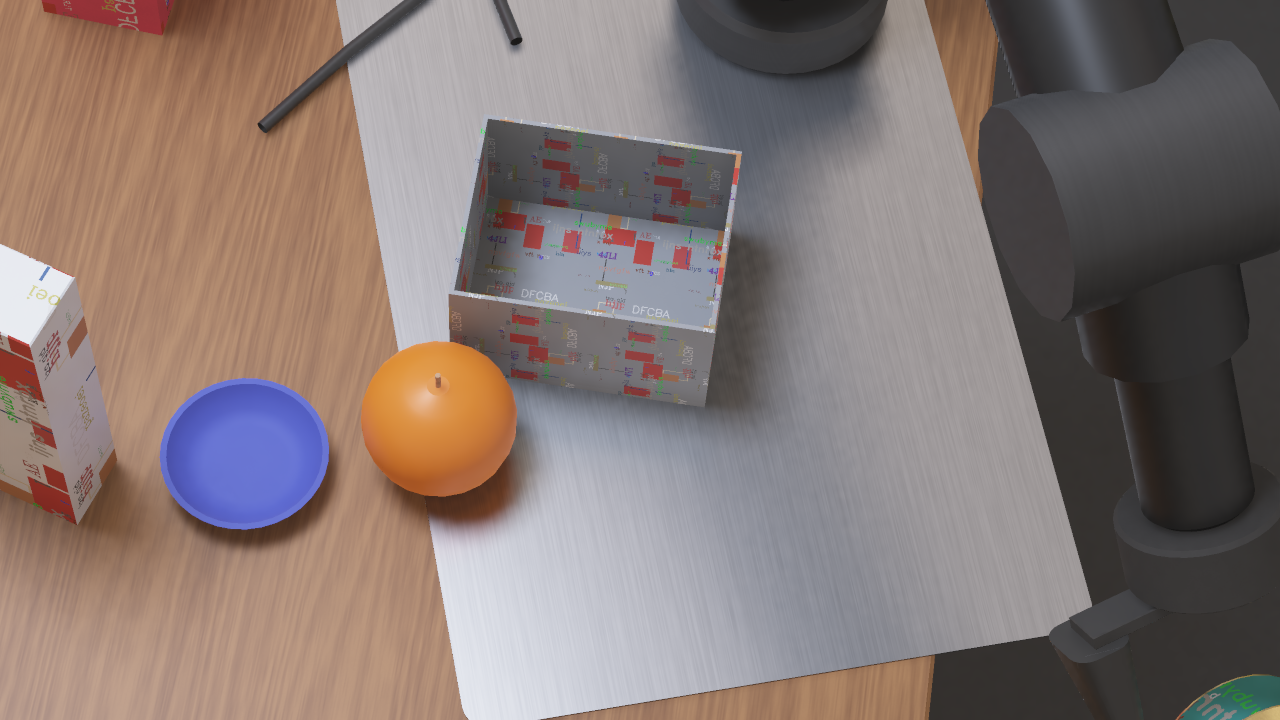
Q1. How far away from the viewer does the bin at (594, 255) sit?
(a) 1.1 m (b) 2.4 m (c) 1.6 m
A1. (c) 1.6 m

Q2. Does the bowl at (244, 453) measure less than 0.2 m from side to side?
(a) No (b) Yes
A2. (b) Yes

Q3. What's the camera's distance to the bowl at (244, 453)?
(a) 3.1 m (b) 1.5 m
A3. (b) 1.5 m

